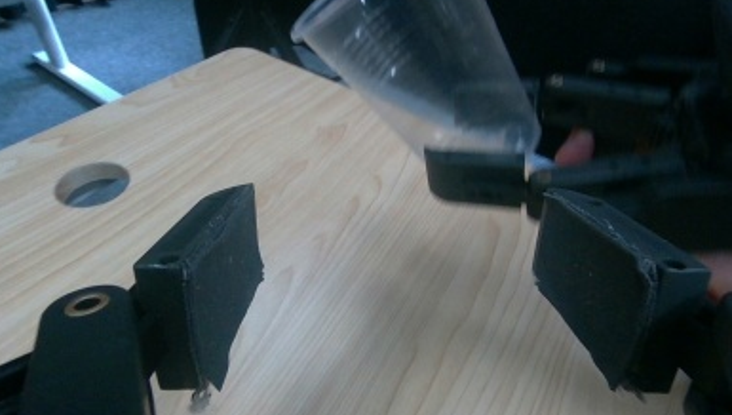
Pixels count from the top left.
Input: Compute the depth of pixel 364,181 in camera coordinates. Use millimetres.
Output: 342 mm.
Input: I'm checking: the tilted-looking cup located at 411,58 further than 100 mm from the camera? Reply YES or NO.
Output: YES
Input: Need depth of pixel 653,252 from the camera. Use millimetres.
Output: Depth: 71 mm.
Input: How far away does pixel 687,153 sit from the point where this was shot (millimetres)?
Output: Roughly 142 mm from the viewpoint.
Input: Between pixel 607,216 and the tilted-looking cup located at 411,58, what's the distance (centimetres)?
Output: They're about 8.5 cm apart.
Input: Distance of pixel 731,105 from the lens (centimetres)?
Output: It's 14.9 cm away.
